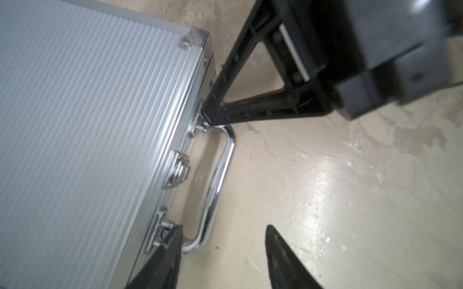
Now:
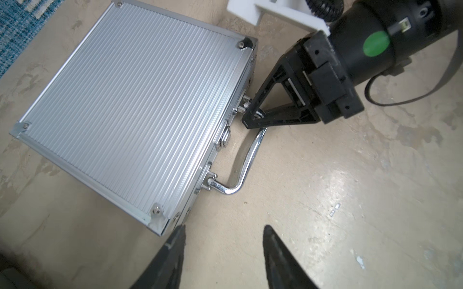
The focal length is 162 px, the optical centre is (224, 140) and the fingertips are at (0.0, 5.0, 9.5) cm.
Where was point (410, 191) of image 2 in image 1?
[412, 210]
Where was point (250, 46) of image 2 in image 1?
[197, 44]
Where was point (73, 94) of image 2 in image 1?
out of view
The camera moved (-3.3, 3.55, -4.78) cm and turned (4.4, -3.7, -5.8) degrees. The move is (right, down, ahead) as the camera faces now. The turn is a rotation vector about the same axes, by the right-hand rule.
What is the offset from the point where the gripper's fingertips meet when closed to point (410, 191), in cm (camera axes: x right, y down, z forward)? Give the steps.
Match in image 1: (412, 210)
Lens distortion: small
Without the rotation = (412, 210) rotated by (-4.4, 3.7, 5.8) degrees = (438, 254)
Parallax in y = 254 - 191 = 63 px
Pixels from centre = 254 - 140 = 114 px
Depth = (focal length * move down - pixels from centre * move ahead) / parallax = (162 * 3.55 - 114 * (-4.78)) / 63 = (575.1 - (-544.92)) / 63 = 1120.02 / 63 = 17.8 cm
Right of the camera ~ 20.5 cm
Down from the camera ~ 5.3 cm
Offset = (right, down, depth) - fingertips = (20.5, 5.3, 17.8) - (0.0, 5.0, 9.5) = (20.5, 0.3, 8.3) cm
Between the fingers? no
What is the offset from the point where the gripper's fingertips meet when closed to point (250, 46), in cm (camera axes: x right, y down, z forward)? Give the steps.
Match in image 1: (197, 44)
Lens distortion: small
Without the rotation = (197, 44) rotated by (-4.4, 3.7, 5.8) degrees = (217, 59)
Parallax in x = 217 - 250 = -33 px
Pixels from centre = 217 - 224 = -7 px
Depth = (focal length * move right - pixels from centre * move ahead) / parallax = (162 * (-3.3) - (-7) * (-4.78)) / (-33) = (-534.6 - 33.46) / (-33) = -568.06 / (-33) = 17.2 cm
Right of the camera ~ 2.8 cm
Down from the camera ~ -9.4 cm
Offset = (right, down, depth) - fingertips = (2.8, -9.4, 17.2) - (0.0, 5.0, 9.5) = (2.8, -14.4, 7.7) cm
Between the fingers? no
